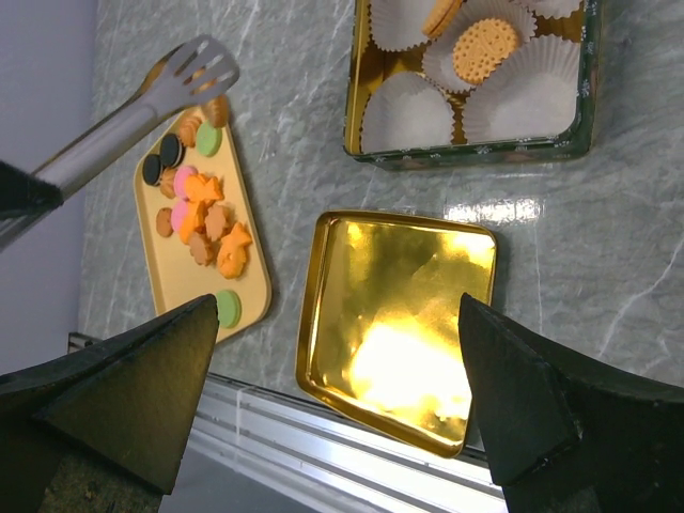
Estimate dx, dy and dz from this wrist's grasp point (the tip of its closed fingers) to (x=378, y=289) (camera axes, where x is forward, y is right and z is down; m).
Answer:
(0.219, 0.030, 0.012)

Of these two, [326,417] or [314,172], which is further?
[314,172]

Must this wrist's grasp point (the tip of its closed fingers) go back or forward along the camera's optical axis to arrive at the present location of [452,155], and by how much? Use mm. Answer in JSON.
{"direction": "forward", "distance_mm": 140}

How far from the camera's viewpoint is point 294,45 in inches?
17.85

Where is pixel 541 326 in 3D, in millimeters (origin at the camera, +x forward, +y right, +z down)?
(288, 131, 50)

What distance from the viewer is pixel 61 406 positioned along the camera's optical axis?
0.230ft

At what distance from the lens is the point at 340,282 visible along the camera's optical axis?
1.296ft

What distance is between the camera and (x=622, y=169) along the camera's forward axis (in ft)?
0.867

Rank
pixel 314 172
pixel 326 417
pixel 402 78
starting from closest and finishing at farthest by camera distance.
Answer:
pixel 402 78 → pixel 326 417 → pixel 314 172

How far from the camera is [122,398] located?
0.290 ft

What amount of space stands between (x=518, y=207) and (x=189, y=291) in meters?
0.416

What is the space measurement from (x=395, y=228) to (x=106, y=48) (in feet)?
2.345

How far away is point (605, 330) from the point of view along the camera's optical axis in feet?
0.869

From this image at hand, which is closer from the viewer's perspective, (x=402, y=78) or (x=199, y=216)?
(x=402, y=78)

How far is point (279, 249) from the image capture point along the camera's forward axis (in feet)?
1.475

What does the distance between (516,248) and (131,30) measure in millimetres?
724

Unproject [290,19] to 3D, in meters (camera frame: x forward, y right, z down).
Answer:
(0.461, -0.067, -0.259)

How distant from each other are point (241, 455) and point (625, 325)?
40.3 cm

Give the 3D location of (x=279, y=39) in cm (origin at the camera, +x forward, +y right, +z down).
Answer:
(46.9, -8.0, -24.2)

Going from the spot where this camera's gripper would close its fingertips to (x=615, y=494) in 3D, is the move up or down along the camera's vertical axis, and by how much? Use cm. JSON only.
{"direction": "down", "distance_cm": 1.8}

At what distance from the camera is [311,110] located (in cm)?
43.2

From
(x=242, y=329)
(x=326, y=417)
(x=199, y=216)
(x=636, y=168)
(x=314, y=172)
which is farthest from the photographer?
(x=199, y=216)

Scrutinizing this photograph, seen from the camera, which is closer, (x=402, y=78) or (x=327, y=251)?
(x=402, y=78)

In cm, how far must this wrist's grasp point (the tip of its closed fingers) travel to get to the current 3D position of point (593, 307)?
20.3

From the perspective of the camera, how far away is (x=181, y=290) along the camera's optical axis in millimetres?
555

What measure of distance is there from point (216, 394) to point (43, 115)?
61.3cm

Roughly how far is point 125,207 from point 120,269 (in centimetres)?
10.0
